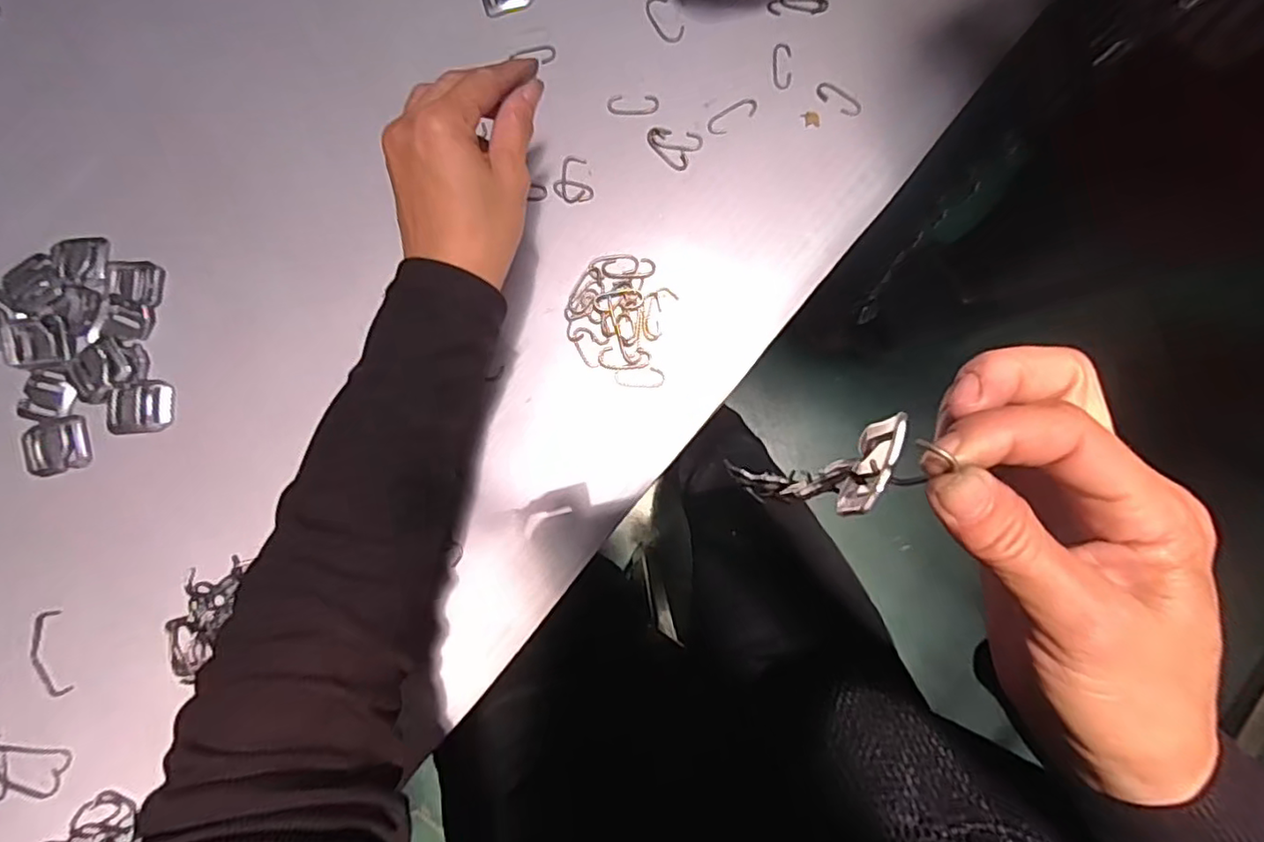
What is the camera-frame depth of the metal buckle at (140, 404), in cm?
36.8
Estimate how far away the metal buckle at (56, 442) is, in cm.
36.6
